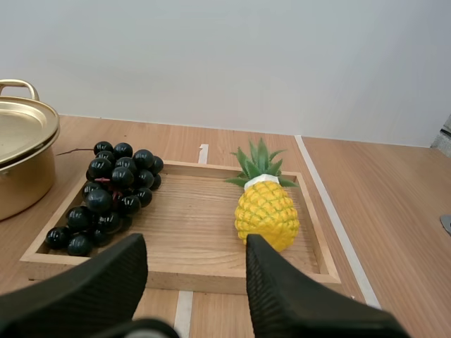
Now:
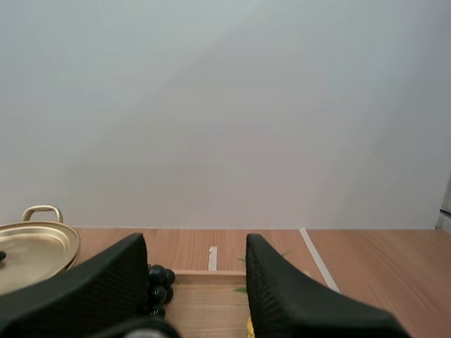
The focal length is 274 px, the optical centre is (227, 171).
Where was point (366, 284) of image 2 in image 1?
[354, 190]
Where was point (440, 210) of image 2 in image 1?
[441, 129]
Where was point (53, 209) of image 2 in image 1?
[26, 85]
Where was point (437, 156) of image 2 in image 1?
out of view
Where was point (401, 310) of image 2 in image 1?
[383, 213]
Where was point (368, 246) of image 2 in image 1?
[361, 157]
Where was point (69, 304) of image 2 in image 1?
on the gripper
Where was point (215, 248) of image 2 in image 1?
[206, 145]
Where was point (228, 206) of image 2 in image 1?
[223, 104]
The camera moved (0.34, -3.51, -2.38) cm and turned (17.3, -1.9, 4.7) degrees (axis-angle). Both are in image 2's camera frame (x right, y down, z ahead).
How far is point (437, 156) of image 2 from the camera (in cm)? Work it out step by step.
In image 1: out of view, so can't triangulate
Depth by eye ≈ 47.6 cm
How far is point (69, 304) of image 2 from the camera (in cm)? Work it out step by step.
In image 1: it moves with the camera, so can't triangulate
Depth by eye ≈ 7.2 cm
